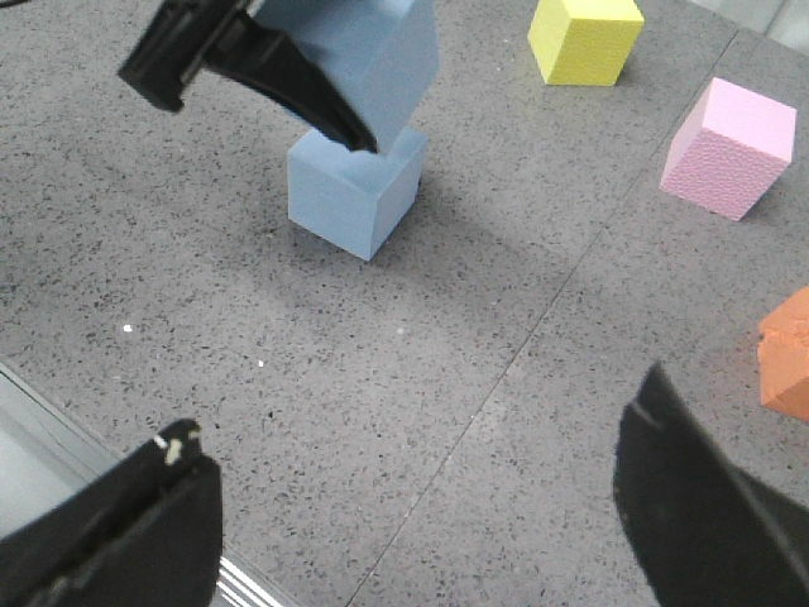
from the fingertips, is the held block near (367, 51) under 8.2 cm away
No.
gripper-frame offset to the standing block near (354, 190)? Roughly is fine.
3 cm left, 0 cm up and 24 cm forward.
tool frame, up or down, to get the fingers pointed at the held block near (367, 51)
Up.
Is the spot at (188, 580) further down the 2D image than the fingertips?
Yes.
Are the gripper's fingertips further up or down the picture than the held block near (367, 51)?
Down.
